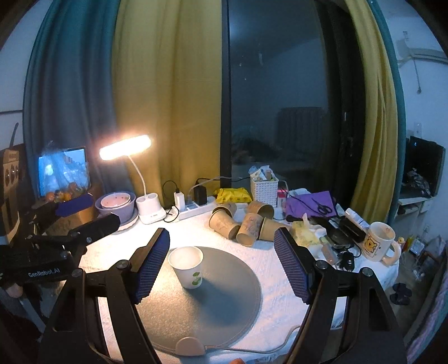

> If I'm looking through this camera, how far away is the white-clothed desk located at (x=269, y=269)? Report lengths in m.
around 0.391 m
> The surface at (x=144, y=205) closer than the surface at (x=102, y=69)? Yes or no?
no
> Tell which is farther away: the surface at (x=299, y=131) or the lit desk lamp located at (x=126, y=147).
the surface at (x=299, y=131)
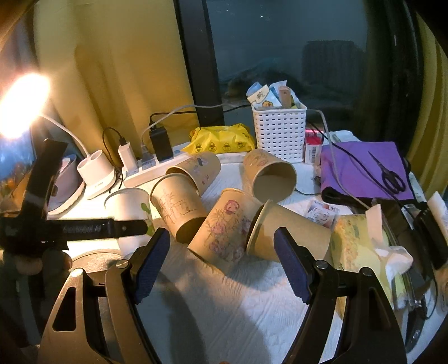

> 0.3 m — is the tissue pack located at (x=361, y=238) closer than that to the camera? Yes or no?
yes
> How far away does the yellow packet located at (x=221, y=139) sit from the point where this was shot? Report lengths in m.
around 0.337 m
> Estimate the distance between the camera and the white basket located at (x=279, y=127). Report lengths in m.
around 0.292 m
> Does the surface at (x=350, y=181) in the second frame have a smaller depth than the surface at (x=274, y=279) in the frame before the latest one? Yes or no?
yes
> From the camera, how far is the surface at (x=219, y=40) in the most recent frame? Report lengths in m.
around 0.345 m
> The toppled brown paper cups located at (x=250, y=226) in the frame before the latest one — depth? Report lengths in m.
around 0.477 m
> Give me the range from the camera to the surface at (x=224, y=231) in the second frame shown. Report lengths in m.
around 0.174 m
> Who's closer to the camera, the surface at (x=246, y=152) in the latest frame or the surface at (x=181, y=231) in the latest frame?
the surface at (x=181, y=231) in the latest frame
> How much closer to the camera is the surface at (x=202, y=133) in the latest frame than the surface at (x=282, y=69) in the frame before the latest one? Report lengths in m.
0.513 m
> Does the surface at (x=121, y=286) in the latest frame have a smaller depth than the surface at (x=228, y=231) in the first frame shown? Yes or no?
yes
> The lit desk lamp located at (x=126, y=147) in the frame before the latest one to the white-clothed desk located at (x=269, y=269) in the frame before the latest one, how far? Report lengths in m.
around 0.503 m
